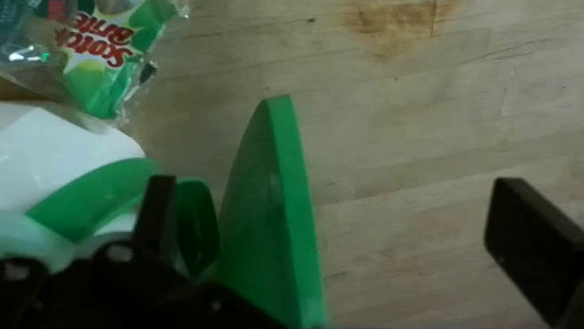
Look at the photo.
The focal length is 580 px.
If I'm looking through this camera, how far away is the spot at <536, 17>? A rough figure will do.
It's 37 centimeters away.
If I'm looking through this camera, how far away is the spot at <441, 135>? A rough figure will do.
It's 40 centimeters away.
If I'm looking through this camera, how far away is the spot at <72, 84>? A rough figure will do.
It's 28 centimeters away.
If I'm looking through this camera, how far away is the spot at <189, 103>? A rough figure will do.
It's 33 centimeters away.
